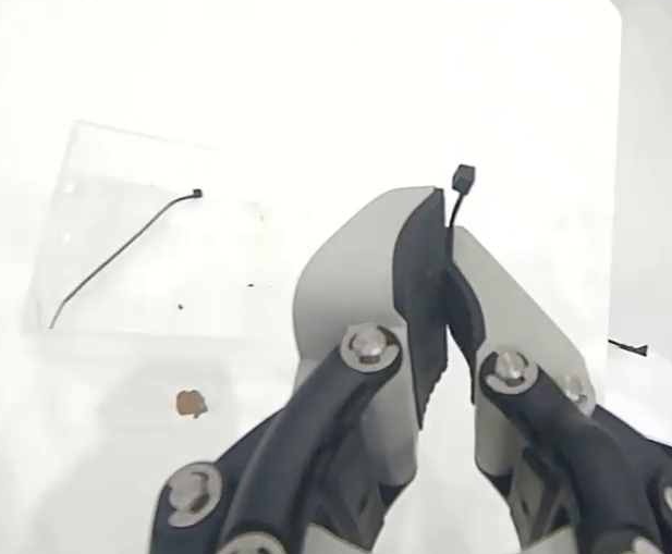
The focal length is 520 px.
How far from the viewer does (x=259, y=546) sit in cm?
6.7

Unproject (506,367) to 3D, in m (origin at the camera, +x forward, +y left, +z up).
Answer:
(0.085, -0.028, -0.015)

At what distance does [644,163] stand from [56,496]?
188.4 centimetres

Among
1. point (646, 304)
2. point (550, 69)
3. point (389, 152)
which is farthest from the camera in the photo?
point (646, 304)

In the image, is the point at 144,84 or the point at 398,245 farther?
the point at 144,84

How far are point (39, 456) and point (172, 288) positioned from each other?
0.280ft

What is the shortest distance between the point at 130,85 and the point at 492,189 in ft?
0.793

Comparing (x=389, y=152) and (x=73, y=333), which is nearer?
(x=73, y=333)

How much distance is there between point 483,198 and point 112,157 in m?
0.232

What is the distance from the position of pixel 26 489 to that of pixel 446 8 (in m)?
0.425

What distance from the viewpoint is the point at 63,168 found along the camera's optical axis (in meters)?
0.273

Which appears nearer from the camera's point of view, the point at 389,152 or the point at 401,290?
the point at 401,290

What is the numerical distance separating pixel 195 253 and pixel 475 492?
0.198 metres

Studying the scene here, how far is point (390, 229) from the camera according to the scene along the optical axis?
10.9cm

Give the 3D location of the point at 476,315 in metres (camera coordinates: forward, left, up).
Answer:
(0.100, -0.027, -0.008)

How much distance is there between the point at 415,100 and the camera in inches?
14.66

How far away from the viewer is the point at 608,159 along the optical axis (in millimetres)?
433

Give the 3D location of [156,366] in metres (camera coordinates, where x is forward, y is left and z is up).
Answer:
(0.259, 0.081, -0.040)

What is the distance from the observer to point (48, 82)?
284 mm

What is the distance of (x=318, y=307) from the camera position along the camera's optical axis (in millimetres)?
101

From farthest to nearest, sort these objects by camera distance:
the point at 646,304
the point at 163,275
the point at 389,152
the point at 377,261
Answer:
the point at 646,304 → the point at 389,152 → the point at 163,275 → the point at 377,261

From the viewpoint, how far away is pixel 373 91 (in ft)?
1.184

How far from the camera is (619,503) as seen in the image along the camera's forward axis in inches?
2.46
